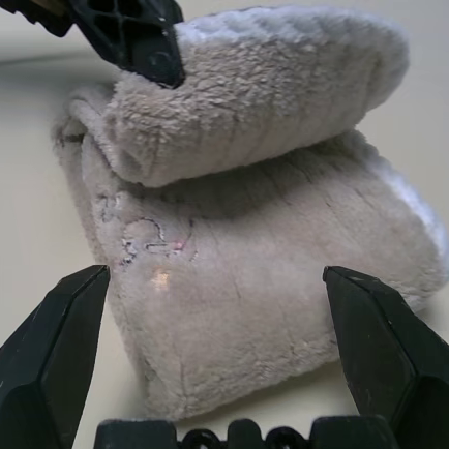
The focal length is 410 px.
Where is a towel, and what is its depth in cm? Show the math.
Pixel: (225, 185)
Edge pixels: (94, 252), (376, 154)
Apparent size = √((376 − 94)² + (252 − 154)²) = 299 px
Real size ≈ 13.5 cm
Distance = focal length × real size ÷ apparent size = 410 × 13.5 ÷ 299 = 18.5 cm
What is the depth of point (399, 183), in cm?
16.8
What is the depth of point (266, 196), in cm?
17.7
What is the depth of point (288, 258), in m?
0.158
